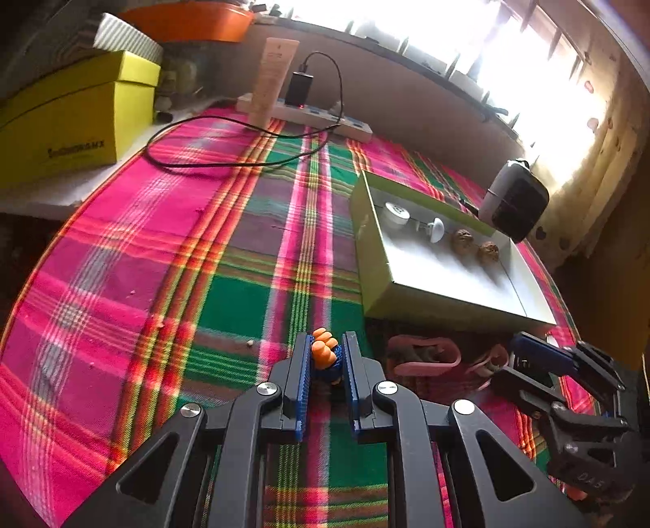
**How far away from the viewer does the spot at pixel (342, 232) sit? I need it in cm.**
21.0 cm

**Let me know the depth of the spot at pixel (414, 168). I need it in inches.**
16.4 in

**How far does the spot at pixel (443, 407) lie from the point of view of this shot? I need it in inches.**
2.8 in

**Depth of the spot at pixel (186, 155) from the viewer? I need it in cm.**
21.6 cm

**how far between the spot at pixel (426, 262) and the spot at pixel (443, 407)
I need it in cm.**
17.1 cm

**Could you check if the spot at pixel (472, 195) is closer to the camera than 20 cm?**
no

